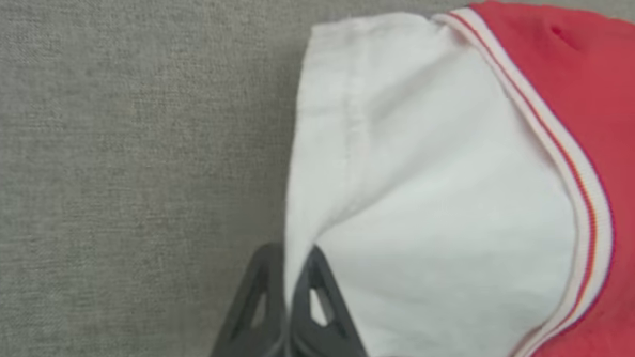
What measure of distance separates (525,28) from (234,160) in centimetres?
11.9

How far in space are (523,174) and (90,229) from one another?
0.429 ft

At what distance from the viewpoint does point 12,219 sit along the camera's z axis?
0.147 m

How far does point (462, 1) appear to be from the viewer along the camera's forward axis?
0.246 meters

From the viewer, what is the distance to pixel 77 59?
0.168 m

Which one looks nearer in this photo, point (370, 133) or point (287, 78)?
point (370, 133)

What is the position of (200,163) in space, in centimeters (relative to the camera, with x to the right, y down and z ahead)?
(-4.0, -0.5, 17.5)

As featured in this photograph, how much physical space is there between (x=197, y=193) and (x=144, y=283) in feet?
0.112

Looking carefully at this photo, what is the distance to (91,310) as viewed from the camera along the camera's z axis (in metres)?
0.149

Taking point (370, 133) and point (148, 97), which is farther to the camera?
point (148, 97)

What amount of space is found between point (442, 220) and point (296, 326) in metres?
0.071

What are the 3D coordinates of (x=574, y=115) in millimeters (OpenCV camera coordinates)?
(89, -22, 194)

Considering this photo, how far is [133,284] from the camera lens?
0.156 metres

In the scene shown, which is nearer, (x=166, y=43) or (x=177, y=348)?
(x=177, y=348)

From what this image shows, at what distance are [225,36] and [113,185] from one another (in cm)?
6.9

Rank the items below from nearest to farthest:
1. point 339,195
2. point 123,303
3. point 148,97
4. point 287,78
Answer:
point 339,195, point 123,303, point 148,97, point 287,78

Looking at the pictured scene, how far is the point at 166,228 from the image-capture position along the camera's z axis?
0.540 ft

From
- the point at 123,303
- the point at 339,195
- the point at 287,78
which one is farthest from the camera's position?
the point at 287,78

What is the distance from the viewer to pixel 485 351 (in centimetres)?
17.0

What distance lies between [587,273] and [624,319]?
0.262 feet

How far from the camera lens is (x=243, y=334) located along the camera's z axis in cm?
8.0

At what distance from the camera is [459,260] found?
14.5 centimetres

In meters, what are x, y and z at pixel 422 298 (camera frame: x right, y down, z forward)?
(0.029, 0.034, 0.149)
